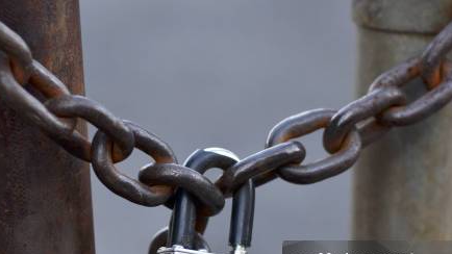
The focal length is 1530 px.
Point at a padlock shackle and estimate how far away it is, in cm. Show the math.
Pixel: (190, 209)
Endpoints: (194, 248), (226, 150)
Size in pixels = sqrt((226 - 194)**2 + (248 - 150)**2) = 103 px
Real size ~ 3.8 cm
Distance = focal length * real size / size in pixels = 1530 * 3.8 / 103 = 56.4 cm
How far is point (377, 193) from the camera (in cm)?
69.2
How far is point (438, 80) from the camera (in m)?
0.623
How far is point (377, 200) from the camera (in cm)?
69.3
